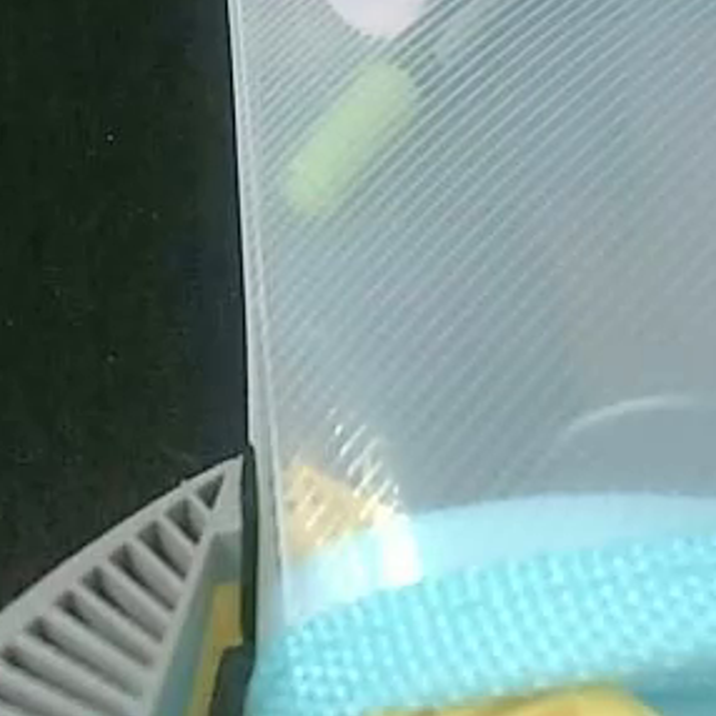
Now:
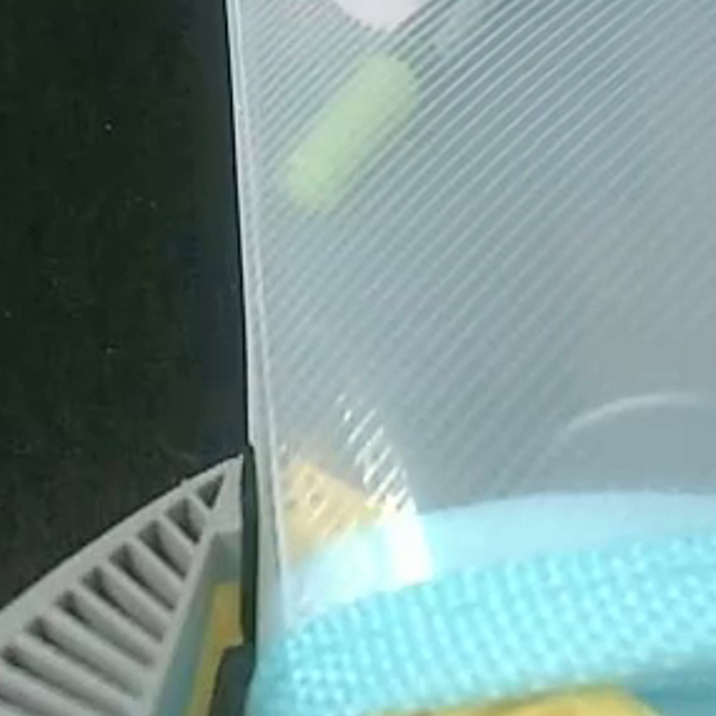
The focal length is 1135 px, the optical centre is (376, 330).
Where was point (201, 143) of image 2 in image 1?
[202, 154]
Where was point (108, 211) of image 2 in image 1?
[110, 221]
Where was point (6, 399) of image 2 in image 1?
[7, 407]
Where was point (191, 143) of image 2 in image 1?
[192, 154]
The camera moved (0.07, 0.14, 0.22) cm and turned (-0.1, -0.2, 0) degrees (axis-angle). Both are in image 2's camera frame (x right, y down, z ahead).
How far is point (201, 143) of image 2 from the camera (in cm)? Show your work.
Match in image 1: (202, 154)
Lens distortion: small
With the camera's turn undone = (202, 154) rotated by (0.1, 0.2, 0) degrees = (206, 152)
Shift in y = 152 − 143 = 9 px, too small to triangulate
Depth ≈ 24.4 cm
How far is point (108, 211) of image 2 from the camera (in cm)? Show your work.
Match in image 1: (110, 221)
Lens distortion: small
With the camera's turn undone = (110, 221) rotated by (0.1, 0.2, 0) degrees = (114, 219)
Shift in y = 219 − 211 = 8 px, too small to triangulate
Depth ≈ 24.6 cm
